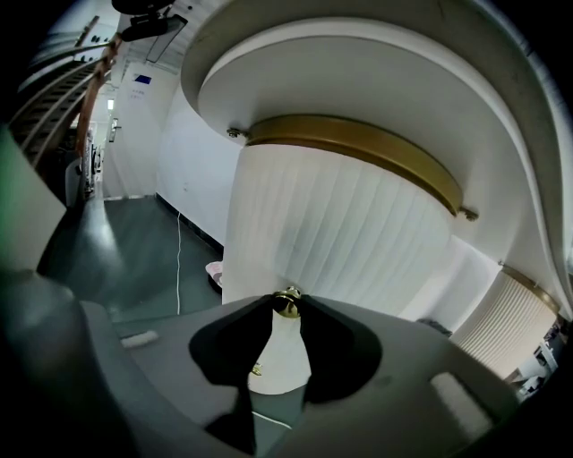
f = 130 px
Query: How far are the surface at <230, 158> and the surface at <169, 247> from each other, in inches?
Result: 33.0 inches
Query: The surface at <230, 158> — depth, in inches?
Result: 32.7 inches
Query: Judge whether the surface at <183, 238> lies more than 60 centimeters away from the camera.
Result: yep
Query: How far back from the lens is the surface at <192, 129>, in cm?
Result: 101.8 centimeters
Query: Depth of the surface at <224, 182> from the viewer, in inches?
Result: 35.2 inches
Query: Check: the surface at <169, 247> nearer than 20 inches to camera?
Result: nope
